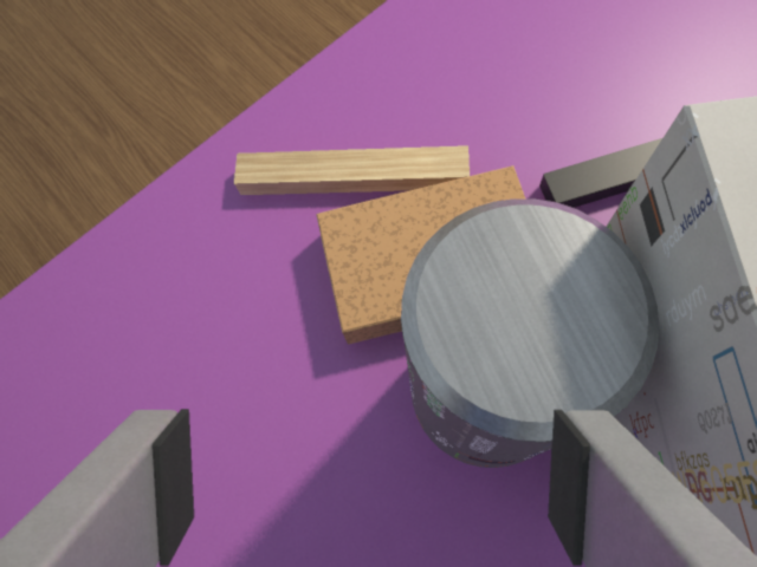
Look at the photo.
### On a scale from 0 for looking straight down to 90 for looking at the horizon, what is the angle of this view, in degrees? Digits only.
20

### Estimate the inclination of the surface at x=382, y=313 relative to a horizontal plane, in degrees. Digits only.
1

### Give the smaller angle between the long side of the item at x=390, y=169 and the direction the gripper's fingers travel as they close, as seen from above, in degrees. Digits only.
1

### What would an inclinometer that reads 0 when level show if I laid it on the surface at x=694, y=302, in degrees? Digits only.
90

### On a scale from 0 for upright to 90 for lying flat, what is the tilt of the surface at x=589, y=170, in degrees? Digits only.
90

